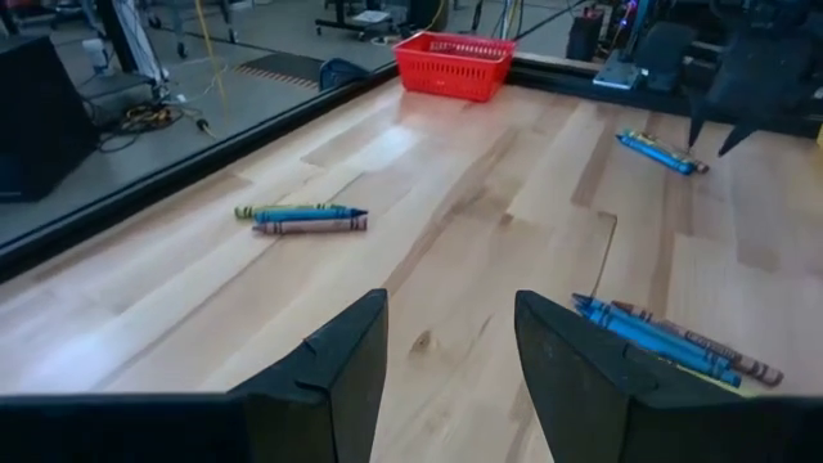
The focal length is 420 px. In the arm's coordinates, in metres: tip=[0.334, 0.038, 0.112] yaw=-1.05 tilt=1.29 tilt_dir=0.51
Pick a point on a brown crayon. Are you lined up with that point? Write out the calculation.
Brown crayon: at (747, 365)
Spot straight below the gripper: below the picture
Gap right in the picture ~ 0.180 m
Gap up in the picture ~ 0.067 m
Picture right, in the arm's axes = (cos(yaw), sin(yaw)) = (cos(-1.05), sin(-1.05)) = (0.498, -0.867)
Picture up, in the arm's axes = (-sin(yaw), cos(yaw)) = (0.867, 0.498)
Move = gap right * picture right + gap up * picture up = 0.180 * (0.498, -0.867) + 0.067 * (0.867, 0.498) = (0.148, -0.123) m
Target = tip + move = (0.334, 0.038) + (0.148, -0.123) = (0.482, -0.085) m
Length of the move = sqrt(0.148**2 + (-0.123)**2) = 0.192 m
Lined up (within 0.02 m)? 0.192 >= 0.02, so no
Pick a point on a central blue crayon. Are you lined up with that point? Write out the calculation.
Central blue crayon: at (673, 347)
Spot straight below the gripper: below the picture
Gap right in the picture ~ 0.144 m
Gap up in the picture ~ 0.080 m
Picture right, in the arm's axes = (cos(yaw), sin(yaw)) = (cos(-1.05), sin(-1.05)) = (0.498, -0.867)
Picture up, in the arm's axes = (-sin(yaw), cos(yaw)) = (0.867, 0.498)
Move = gap right * picture right + gap up * picture up = 0.144 * (0.498, -0.867) + 0.080 * (0.867, 0.498) = (0.141, -0.085) m
Target = tip + move = (0.334, 0.038) + (0.141, -0.085) = (0.475, -0.047) m
Length of the move = sqrt(0.141**2 + (-0.085)**2) = 0.165 m
Lined up (within 0.02 m)? 0.165 >= 0.02, so no
